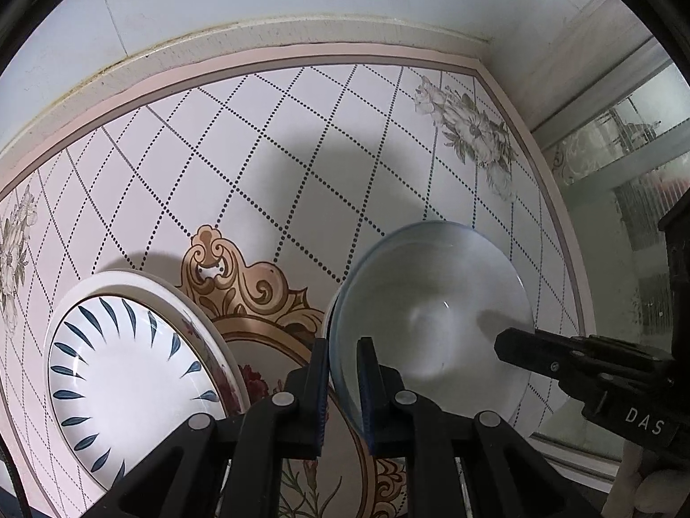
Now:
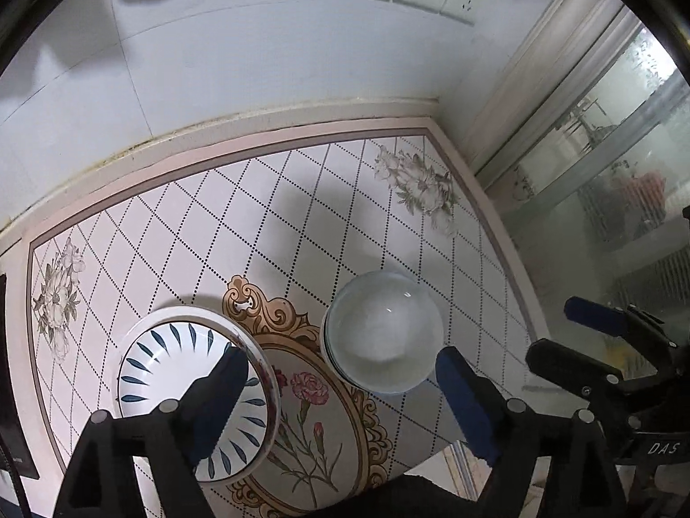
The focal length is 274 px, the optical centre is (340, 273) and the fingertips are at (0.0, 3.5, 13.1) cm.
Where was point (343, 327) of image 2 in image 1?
[362, 316]
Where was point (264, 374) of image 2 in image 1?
[225, 382]
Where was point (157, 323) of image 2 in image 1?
[87, 296]
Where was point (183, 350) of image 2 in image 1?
[122, 336]
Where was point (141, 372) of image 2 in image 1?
[75, 361]
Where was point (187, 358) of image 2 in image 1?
[127, 348]
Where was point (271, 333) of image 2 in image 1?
[249, 316]
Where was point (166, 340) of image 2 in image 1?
[100, 320]
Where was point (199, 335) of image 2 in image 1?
[139, 318]
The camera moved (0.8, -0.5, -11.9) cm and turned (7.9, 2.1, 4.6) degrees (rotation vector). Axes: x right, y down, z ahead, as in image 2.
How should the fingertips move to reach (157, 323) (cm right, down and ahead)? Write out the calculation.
Same point in image 1: (87, 296)
Lens distortion: too large to triangulate
Depth ≈ 24.4 cm
Right of the camera ≈ -19.8 cm
Down from the camera ≈ 5.4 cm
Offset = (right, down, depth) − fingertips = (-19.8, 5.4, 24.4) − (0.0, 3.5, 13.1) = (-19.8, 1.9, 11.3) cm
Is that point where the fingertips would close? no
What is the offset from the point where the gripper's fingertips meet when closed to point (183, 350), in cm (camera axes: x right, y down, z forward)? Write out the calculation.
Same point in image 1: (122, 336)
Lens distortion: too large to triangulate
Depth ≈ 25.8 cm
Right of the camera ≈ -17.2 cm
Down from the camera ≈ 8.4 cm
Offset = (right, down, depth) − fingertips = (-17.2, 8.4, 25.8) − (0.0, 3.5, 13.1) = (-17.2, 4.9, 12.7) cm
Is that point where the fingertips would close? no
